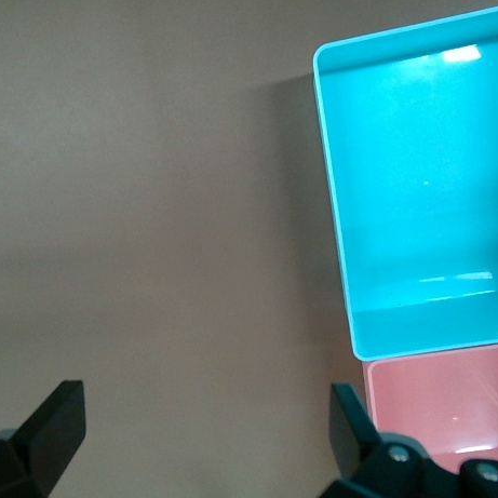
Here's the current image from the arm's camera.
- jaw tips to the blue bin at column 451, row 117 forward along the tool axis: 33.0 cm
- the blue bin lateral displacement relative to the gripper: 25.6 cm to the right
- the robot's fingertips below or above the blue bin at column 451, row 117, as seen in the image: below
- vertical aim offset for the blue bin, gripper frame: 16.4 cm up
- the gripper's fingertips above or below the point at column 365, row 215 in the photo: below
